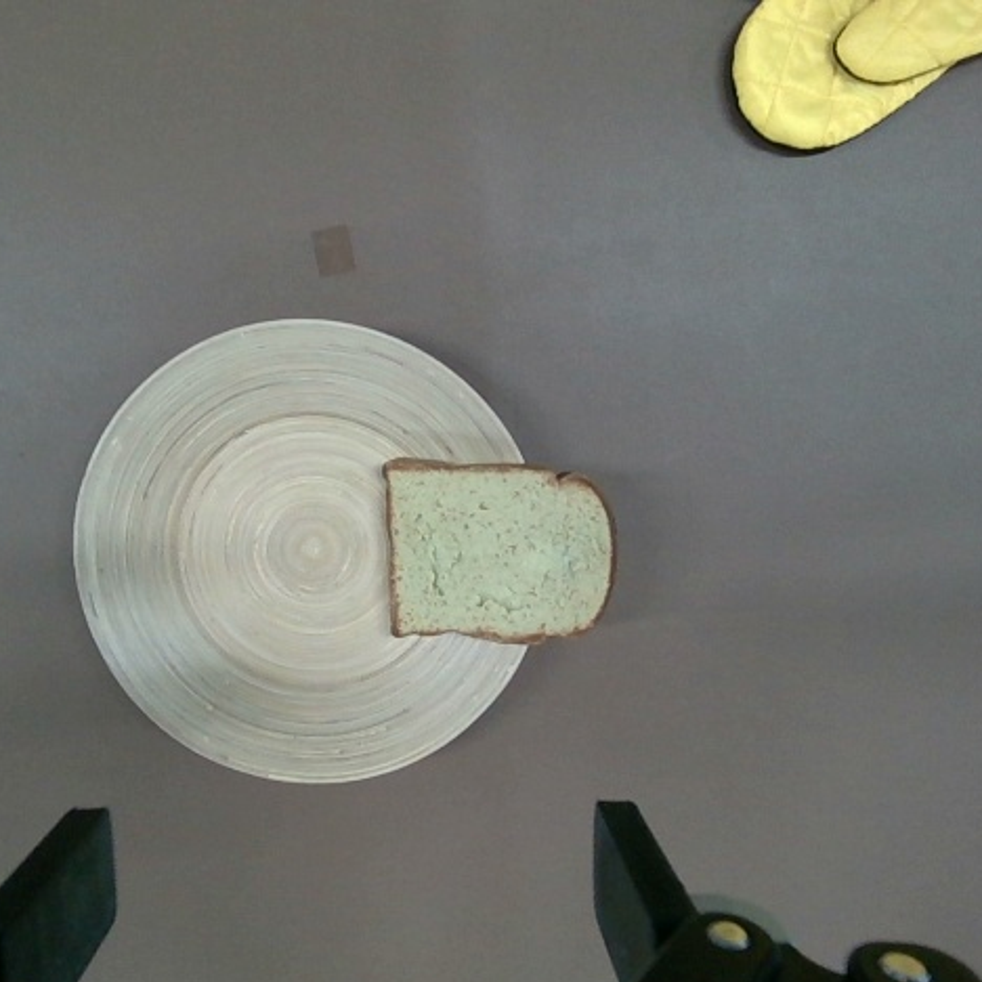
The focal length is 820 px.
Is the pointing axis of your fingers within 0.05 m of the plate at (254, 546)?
No
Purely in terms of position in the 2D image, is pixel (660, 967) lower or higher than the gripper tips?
Lower
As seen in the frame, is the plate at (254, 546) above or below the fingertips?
Above
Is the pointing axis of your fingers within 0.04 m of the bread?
No
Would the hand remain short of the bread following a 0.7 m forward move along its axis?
No
